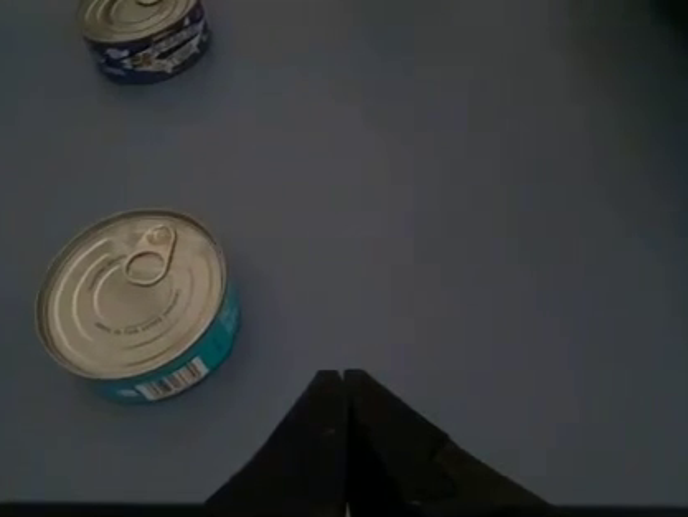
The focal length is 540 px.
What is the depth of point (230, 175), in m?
0.303
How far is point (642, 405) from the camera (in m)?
0.211
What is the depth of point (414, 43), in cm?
33.8
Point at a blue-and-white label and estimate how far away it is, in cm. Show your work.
Position in the image: (159, 385)
Edge pixels: (122, 401), (240, 313)
Size in pixels = √((240 - 122)² + (401 - 313)²) = 147 px
Physical size ≈ 6.4 cm
Depth = focal length · physical size / size in pixels = 540 · 6.4 / 147 = 23.5 cm
